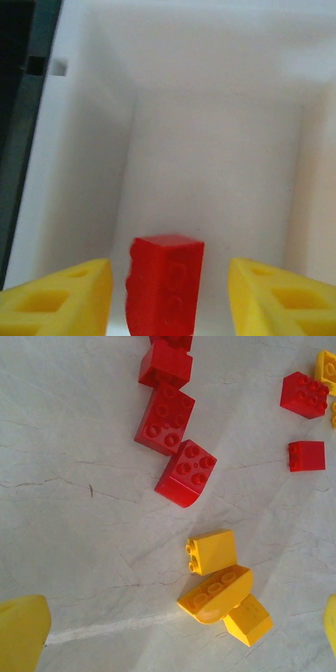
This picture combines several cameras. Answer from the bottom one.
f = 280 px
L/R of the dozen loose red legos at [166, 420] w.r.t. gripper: Left.
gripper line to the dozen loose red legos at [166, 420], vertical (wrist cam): Up: 4 cm.
